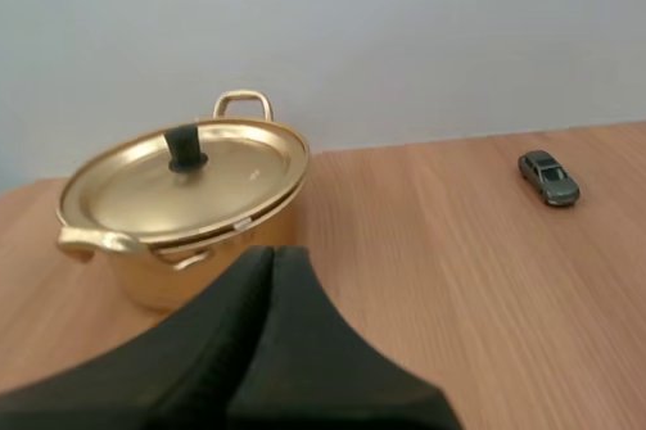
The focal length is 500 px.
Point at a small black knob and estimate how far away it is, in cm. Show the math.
Pixel: (189, 158)
Endpoints: (176, 127), (191, 171)
Apparent size = √((191 - 176)² + (171 - 127)²) = 46 px
Real size ≈ 3.1 cm
Distance = focal length × real size / apparent size = 500 × 3.1 / 46 = 33.7 cm
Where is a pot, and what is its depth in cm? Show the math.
Pixel: (172, 203)
Endpoints: (84, 261), (303, 140)
Apparent size = √((303 - 84)² + (261 - 140)²) = 250 px
Real size ≈ 16.3 cm
Distance = focal length × real size / apparent size = 500 × 16.3 / 250 = 32.6 cm
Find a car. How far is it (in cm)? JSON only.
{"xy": [541, 168], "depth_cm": 39.9}
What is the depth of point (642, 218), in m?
0.362
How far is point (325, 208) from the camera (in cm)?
41.7
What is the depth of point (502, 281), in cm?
32.1
